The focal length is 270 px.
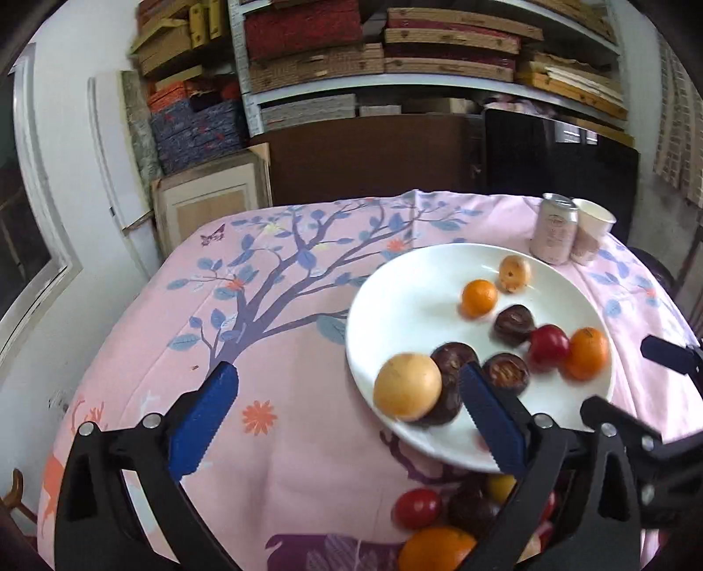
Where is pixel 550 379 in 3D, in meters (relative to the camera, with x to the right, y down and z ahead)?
(0.177, 0.079, 0.177)

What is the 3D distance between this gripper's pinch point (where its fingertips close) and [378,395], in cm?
4.2

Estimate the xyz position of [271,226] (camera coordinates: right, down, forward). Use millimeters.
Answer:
(-137, -112, 465)

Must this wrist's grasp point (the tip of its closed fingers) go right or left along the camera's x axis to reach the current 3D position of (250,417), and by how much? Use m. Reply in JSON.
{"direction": "left", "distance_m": 0.081}

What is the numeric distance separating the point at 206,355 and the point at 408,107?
1.193 meters

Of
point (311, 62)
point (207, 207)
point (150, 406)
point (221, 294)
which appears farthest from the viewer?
point (207, 207)

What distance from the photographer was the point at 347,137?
94.3cm

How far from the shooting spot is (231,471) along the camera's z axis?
6.27 inches

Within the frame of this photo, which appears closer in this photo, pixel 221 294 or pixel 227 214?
pixel 221 294

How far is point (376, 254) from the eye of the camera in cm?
37.0

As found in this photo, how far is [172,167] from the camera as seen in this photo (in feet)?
3.625

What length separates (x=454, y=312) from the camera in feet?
0.856

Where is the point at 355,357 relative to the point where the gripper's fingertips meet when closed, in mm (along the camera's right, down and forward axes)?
(6, 16, 66)

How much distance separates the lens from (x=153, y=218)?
1130 millimetres

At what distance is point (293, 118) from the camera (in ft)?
3.124

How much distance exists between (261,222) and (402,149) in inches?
28.73

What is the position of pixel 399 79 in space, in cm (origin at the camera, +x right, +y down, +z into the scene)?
(20.1, -80.6, 79.6)

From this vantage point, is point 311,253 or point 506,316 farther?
point 311,253

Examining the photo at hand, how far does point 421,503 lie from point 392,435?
0.212ft

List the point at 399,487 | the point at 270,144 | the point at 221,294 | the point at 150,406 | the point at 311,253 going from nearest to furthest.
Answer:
the point at 399,487 → the point at 150,406 → the point at 221,294 → the point at 311,253 → the point at 270,144

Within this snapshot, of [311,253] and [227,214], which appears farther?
[227,214]

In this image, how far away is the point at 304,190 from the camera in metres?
1.064

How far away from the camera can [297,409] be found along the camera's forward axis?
0.201 m

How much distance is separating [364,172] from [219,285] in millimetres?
841

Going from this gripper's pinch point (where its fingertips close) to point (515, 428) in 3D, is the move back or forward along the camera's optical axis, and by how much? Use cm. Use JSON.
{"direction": "back", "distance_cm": 6.8}

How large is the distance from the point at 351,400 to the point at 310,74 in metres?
1.093

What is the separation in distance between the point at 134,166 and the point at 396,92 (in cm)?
129.0
